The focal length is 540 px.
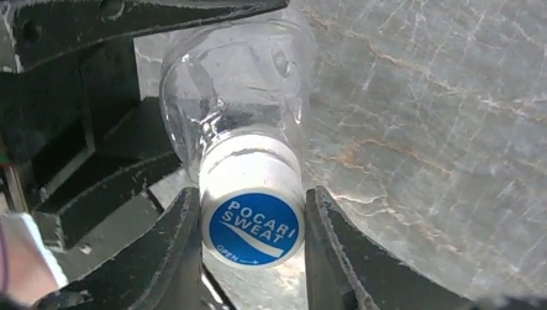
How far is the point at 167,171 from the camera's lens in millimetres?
239

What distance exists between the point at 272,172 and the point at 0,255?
0.472m

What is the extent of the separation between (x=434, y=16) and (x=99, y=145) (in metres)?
0.222

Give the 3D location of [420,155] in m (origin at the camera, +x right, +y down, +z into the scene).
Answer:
(0.091, 0.000, 0.335)

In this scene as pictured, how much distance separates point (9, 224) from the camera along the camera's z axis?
520mm

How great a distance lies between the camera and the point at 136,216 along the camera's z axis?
1.441 feet

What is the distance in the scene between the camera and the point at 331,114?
1.205 feet

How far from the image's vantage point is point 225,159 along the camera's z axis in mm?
146

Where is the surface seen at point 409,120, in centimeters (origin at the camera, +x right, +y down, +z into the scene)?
(8.6, -2.2, 34.0)

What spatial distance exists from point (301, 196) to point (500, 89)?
0.730ft

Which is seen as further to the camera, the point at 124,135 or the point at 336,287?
the point at 124,135

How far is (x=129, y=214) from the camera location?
0.442m

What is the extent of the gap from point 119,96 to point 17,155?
0.237 ft

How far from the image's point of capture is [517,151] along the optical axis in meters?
0.308

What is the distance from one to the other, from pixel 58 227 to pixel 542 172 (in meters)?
0.253

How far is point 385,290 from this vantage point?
7.9 centimetres

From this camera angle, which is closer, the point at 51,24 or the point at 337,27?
the point at 51,24

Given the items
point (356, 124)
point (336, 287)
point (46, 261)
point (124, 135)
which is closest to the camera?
point (336, 287)

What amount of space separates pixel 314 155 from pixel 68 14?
0.221 metres

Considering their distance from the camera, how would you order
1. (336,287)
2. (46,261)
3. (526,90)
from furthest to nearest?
(46,261)
(526,90)
(336,287)

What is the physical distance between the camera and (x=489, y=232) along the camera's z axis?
0.312m

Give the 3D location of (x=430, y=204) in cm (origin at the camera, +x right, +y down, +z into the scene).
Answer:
(9.6, 3.0, 32.9)

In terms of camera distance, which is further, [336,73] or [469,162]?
[336,73]
